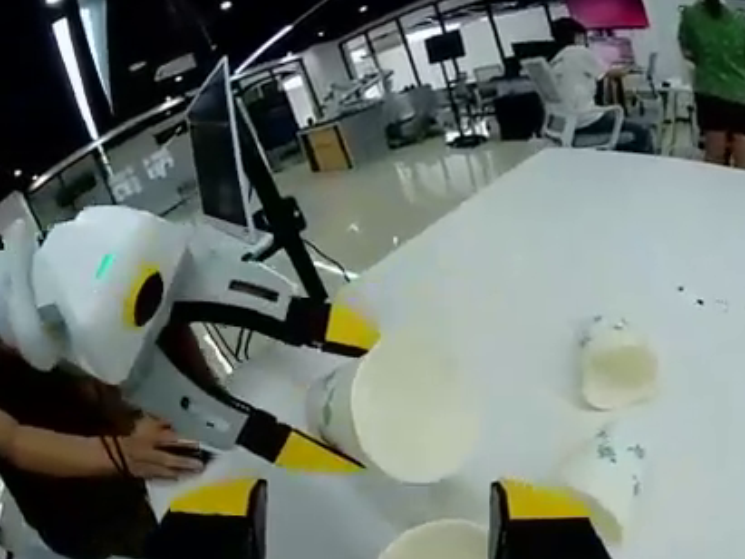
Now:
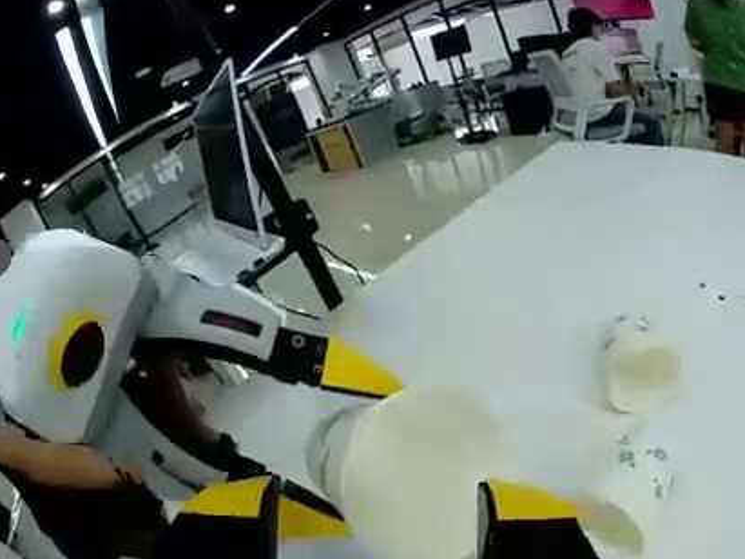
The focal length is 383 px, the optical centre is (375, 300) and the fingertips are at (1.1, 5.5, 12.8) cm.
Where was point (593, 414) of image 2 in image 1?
[570, 411]
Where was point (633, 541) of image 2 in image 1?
[613, 534]
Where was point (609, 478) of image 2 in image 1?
[589, 472]
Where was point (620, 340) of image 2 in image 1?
[596, 339]
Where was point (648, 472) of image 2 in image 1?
[627, 469]
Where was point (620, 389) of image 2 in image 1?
[596, 386]
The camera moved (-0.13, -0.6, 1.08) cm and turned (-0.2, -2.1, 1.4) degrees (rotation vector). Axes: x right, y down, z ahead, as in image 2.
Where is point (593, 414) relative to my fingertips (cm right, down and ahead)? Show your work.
Same point in image 1: (570, 411)
Lens distortion: too large to triangulate
Estimated depth: about 29.2 cm
Right of the camera: about 19.6 cm
Down from the camera: about 10.2 cm
From the fingertips = (right, down, depth) - fingertips = (19.6, 10.2, 29.2) - (1.1, 5.5, 12.8) = (18.5, 4.7, 16.4) cm
Between the fingers? no
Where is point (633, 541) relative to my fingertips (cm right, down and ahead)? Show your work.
Same point in image 1: (613, 534)
Lens distortion: too large to triangulate
Estimated depth: about 16.8 cm
Right of the camera: about 16.7 cm
Down from the camera: about 15.6 cm
From the fingertips = (right, down, depth) - fingertips = (16.7, 15.6, 16.8) - (1.1, 5.5, 12.8) = (15.6, 10.1, 4.0) cm
Between the fingers? no
